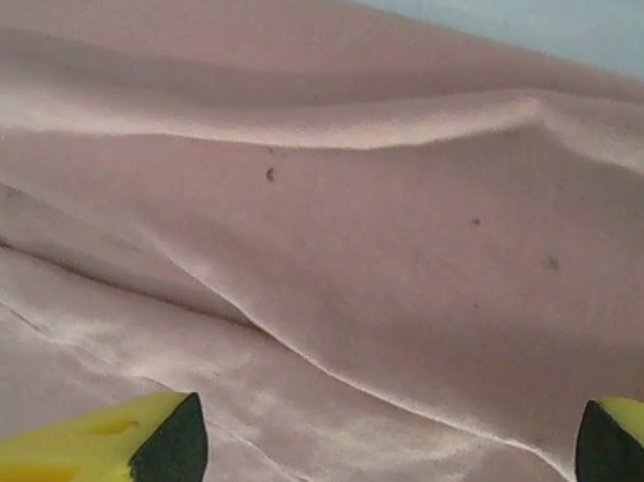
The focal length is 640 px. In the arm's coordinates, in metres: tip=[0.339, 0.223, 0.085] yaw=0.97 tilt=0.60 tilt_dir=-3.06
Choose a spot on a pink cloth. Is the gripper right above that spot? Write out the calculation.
Pink cloth: at (402, 237)
Spot straight below the gripper: (500, 331)
Error right in the image: about -0.026 m
Error up in the image: about 0.022 m
Image right, in the arm's axes = (cos(yaw), sin(yaw)) = (cos(0.97), sin(0.97)) = (0.565, 0.825)
Image up, in the arm's axes = (-sin(yaw), cos(yaw)) = (-0.825, 0.565)
Move = error right * image right + error up * image up = -0.026 * (0.565, 0.825) + 0.022 * (-0.825, 0.565) = (-0.033, -0.009) m
Goal = tip + move = (0.339, 0.223) + (-0.033, -0.009) = (0.306, 0.214) m
Length of the move = sqrt((-0.033)^2 + (-0.009)^2) = 0.034 m
Lined up (within 0.02 m)? 0.034 >= 0.02, so no
